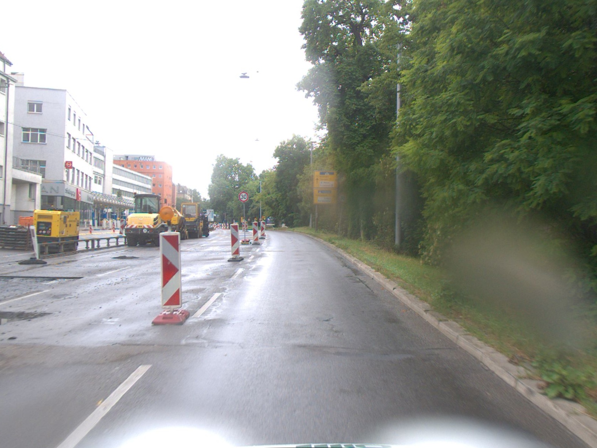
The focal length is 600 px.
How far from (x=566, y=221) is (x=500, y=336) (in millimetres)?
5978

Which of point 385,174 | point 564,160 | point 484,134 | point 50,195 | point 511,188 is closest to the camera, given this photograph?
point 564,160

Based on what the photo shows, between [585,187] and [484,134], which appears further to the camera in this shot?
[484,134]

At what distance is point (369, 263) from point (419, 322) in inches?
368

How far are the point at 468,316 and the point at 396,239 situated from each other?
24150 mm

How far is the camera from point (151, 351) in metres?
6.64

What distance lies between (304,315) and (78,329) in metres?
3.23

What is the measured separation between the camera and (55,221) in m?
23.6

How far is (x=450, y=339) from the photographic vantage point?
7.52 metres

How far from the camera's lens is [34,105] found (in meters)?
80.0

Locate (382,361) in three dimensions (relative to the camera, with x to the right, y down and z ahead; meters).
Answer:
(0.88, 1.37, 6.32)

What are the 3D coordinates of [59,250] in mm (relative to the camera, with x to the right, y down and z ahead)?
(-9174, 965, 23411)

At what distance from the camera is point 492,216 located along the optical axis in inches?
486

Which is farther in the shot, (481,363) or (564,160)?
(564,160)

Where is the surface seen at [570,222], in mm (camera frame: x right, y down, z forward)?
(5858, -30, 12832)

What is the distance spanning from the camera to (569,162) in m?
9.62

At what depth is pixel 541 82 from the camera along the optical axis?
34.4 feet

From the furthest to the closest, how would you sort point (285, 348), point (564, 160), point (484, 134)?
point (484, 134)
point (564, 160)
point (285, 348)

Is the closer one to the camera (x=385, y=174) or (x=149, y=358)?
(x=149, y=358)

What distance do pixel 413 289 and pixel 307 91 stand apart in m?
38.5

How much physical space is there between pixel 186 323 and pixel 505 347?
4.29m

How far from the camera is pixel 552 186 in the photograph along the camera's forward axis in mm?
9561

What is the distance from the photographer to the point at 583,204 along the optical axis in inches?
382
